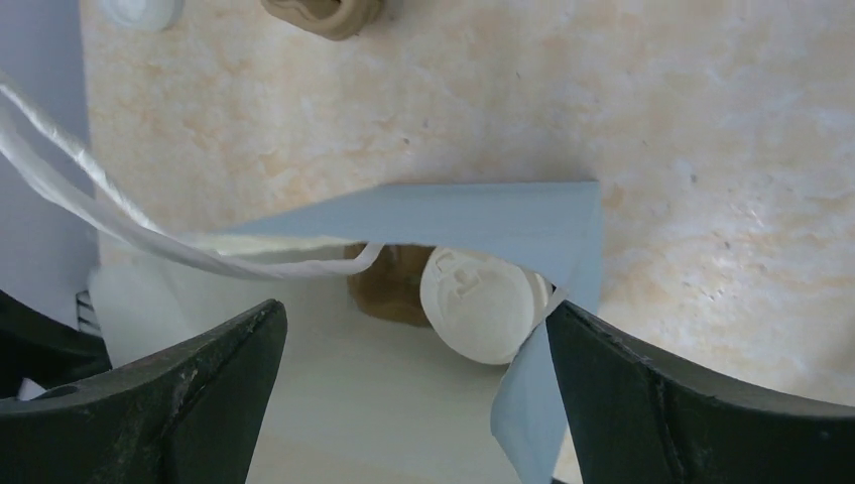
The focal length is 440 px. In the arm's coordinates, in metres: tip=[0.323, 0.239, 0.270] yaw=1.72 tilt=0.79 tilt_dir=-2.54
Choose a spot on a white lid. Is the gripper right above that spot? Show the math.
White lid: pixel (485, 296)
Going straight down, the gripper lands at: (538, 223)
Gap right in the picture ≈ -0.010 m
Gap up in the picture ≈ -0.032 m
Picture right, in the arm's axes = (cos(yaw), sin(yaw)) = (cos(1.72), sin(1.72)) = (-0.149, 0.989)
Picture up, in the arm's axes = (-sin(yaw), cos(yaw)) = (-0.989, -0.149)
Move = gap right × picture right + gap up × picture up = -0.010 × (-0.149, 0.989) + (-0.032) × (-0.989, -0.149) = (0.033, -0.005) m
Target = tip + move = (0.323, 0.239) + (0.033, -0.005) = (0.356, 0.234) m
Length of the move = √(0.033² + (-0.005)²) = 0.033 m
Lined up (within 0.02 m)? 0.033 ≥ 0.02, so no
